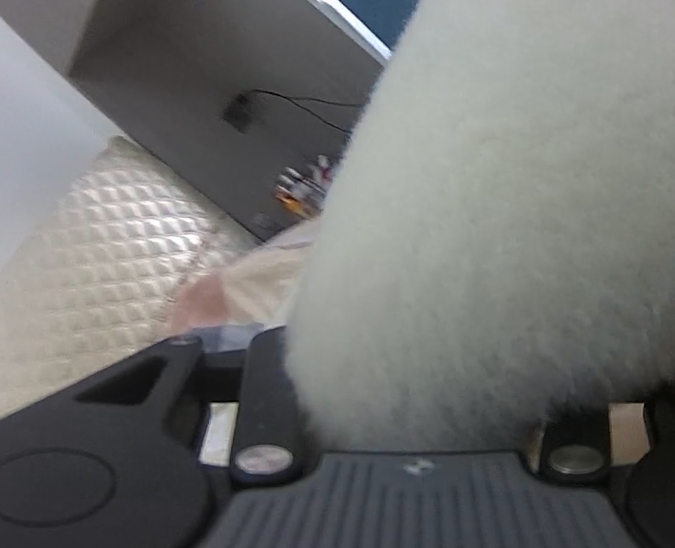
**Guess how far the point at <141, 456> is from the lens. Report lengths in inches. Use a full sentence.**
The point at <141, 456> sits 2.4 in from the camera.

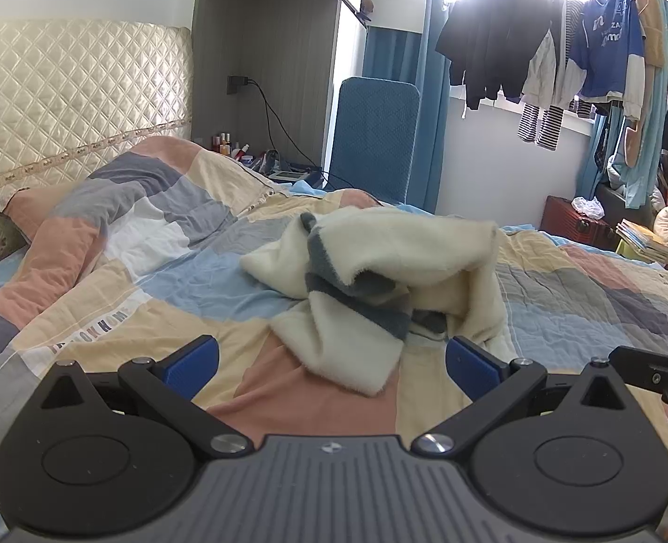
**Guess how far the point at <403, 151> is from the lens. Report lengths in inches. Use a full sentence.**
The point at <403, 151> sits 54.9 in from the camera.

